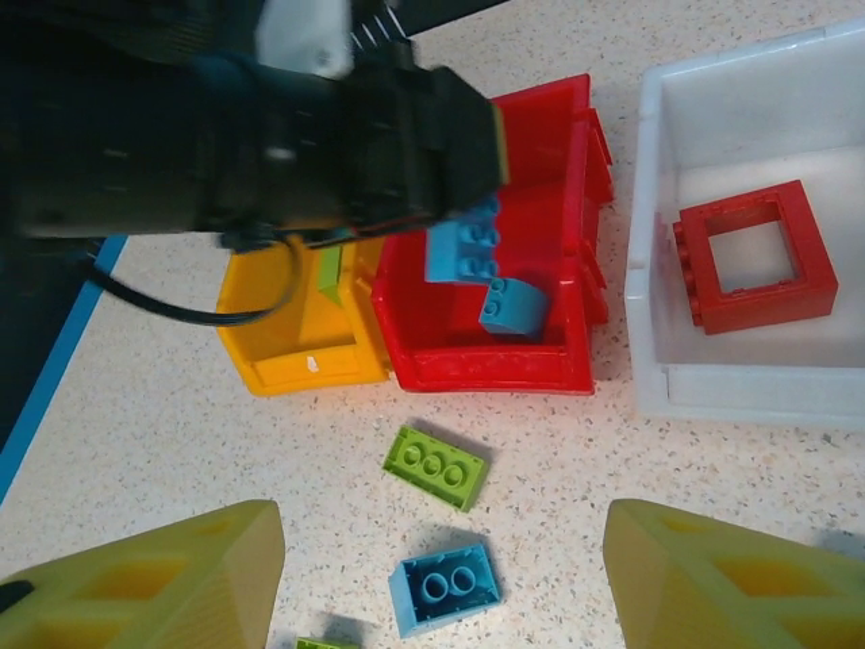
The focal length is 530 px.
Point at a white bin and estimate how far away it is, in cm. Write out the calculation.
Pixel: (649, 203)
Endpoints: (744, 47), (744, 421)
Apparent size = 421 - 47 = 374 px
True size ~ 18.5 cm
Depth = focal length * true size / apparent size = 530 * 18.5 / 374 = 26.2 cm
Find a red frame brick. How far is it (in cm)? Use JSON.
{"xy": [750, 257], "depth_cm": 29.3}
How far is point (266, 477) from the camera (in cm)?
39.5
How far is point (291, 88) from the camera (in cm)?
17.0
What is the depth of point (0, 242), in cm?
13.0
